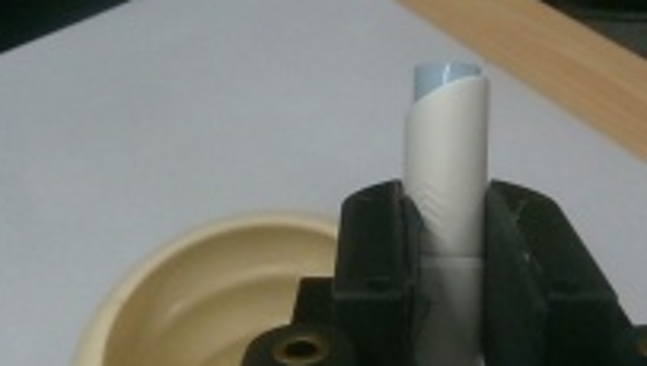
### Depth to point (x=632, y=237), please. A rough figure will do.
31 centimeters

### What's the depth to the white marker at (x=444, y=151)? A rough figure will do.
9 centimeters

### Is it point (x=202, y=246) or point (x=278, y=186) that's closer to the camera?
Point (x=202, y=246)

### Report the depth value at point (x=371, y=157). A rough figure will do.
36 centimeters

### Is point (x=396, y=237) nearer than 12 centimeters to the camera or not? Answer yes or no.
Yes

